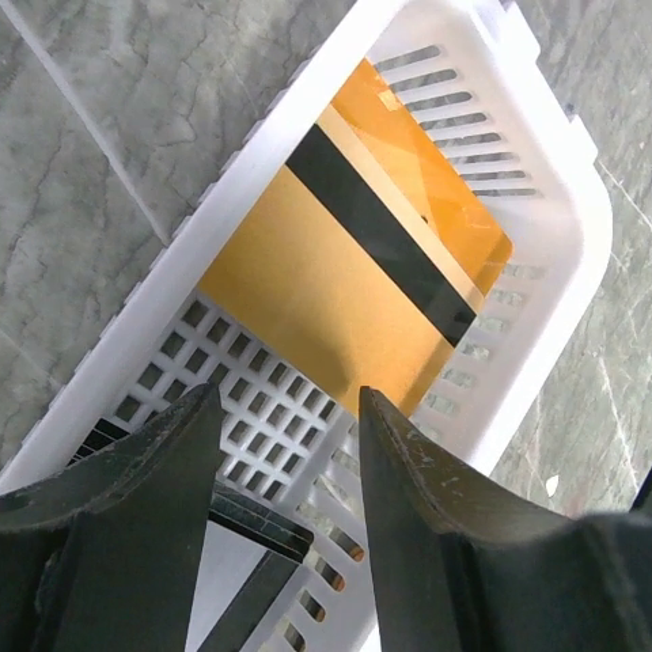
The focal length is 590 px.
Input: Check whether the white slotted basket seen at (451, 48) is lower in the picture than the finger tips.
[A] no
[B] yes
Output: A
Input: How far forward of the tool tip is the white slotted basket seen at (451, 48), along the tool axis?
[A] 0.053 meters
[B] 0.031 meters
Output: A
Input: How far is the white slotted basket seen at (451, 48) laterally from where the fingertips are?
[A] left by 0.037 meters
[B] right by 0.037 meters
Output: B
